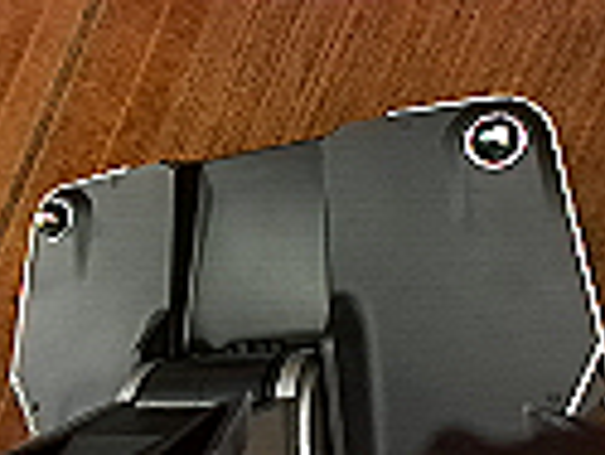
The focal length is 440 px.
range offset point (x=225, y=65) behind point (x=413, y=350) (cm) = 46.1
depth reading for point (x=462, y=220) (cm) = 39.9
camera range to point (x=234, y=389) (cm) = 35.1
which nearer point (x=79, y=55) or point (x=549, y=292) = point (x=549, y=292)
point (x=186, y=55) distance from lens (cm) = 88.2
